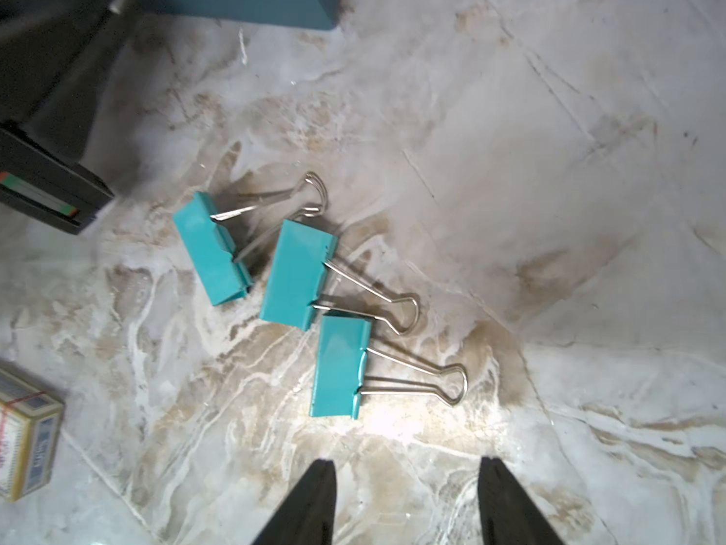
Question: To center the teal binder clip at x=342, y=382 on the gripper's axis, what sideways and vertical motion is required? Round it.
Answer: To line the gripper up with the teal binder clip at x=342, y=382 in its own frame, it should move 4 centimeters left and 3 centimeters down.

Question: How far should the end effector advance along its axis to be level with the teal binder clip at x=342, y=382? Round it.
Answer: 7 centimeters along the approach axis.

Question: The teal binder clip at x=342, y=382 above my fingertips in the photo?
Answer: Yes.

